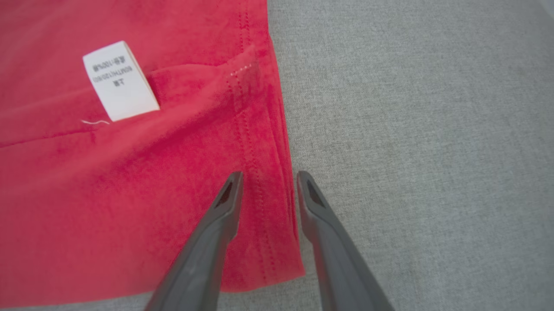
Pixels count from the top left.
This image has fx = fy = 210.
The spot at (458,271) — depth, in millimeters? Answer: 107mm
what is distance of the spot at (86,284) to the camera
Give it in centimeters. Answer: 9.3cm
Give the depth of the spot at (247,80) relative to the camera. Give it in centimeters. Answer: 11.1cm
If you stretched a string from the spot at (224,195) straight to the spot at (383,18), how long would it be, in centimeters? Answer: 16.7cm
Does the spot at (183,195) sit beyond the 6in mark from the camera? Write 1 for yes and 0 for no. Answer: 0
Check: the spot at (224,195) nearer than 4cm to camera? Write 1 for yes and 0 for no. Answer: 0
